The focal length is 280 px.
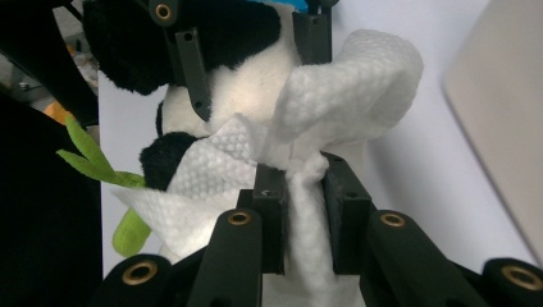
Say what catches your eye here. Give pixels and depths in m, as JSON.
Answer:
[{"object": "crumpled white wipe", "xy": [346, 90], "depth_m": 0.072}]

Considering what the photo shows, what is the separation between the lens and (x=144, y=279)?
0.053 meters

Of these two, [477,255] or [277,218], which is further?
[477,255]

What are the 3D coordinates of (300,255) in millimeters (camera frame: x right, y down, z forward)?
(8, 29, 79)

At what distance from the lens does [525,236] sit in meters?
0.212

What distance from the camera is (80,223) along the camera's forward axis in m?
0.315

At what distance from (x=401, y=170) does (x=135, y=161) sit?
249mm

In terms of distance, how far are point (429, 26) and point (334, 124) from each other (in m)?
0.299

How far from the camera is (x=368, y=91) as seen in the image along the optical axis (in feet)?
0.243

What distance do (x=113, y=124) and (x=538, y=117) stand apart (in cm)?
35.3

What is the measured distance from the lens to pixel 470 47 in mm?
217

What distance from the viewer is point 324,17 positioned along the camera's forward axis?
11.9 centimetres

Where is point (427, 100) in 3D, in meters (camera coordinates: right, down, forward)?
(0.150, -0.051, 0.267)

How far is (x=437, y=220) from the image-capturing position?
0.224 m

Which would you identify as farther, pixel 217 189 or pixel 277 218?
pixel 217 189

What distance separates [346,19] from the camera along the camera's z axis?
0.318 m
